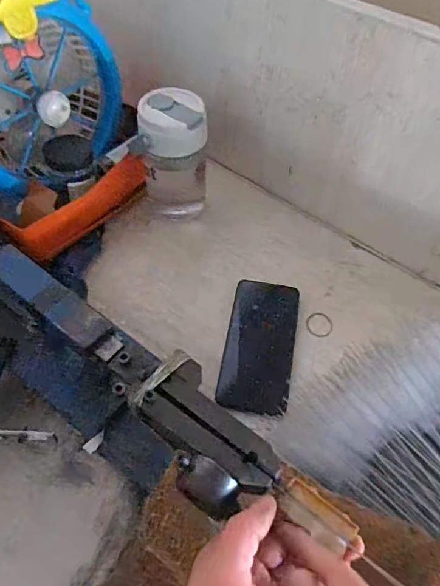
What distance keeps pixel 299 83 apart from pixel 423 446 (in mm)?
413

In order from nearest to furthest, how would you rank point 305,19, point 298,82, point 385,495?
point 385,495 → point 305,19 → point 298,82

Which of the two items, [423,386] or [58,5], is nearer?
[423,386]

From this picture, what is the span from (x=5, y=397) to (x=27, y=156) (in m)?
0.307

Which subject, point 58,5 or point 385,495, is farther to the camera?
point 58,5

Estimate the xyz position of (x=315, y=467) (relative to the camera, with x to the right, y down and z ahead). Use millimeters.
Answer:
(86, 157, 407)

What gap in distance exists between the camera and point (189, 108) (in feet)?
1.698

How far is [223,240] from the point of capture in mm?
627

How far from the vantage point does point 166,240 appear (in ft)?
2.026

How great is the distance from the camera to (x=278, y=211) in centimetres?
65.7

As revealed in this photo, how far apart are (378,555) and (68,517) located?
0.914 ft

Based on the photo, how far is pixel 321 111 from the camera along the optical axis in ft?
1.777

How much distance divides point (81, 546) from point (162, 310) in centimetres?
26.7

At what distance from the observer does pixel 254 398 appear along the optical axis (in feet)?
1.595

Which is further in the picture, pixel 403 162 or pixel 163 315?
pixel 163 315

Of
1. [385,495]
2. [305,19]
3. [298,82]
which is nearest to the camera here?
[385,495]

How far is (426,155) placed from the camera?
48.8 centimetres

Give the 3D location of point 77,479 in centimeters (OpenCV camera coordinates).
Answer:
(-14.0, 18.3, 44.8)

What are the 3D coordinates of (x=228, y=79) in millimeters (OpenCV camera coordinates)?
(12, -280, 601)

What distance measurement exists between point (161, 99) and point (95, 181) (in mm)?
129

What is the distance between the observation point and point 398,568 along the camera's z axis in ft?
1.163

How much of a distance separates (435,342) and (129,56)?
0.583m

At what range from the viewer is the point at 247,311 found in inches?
21.37
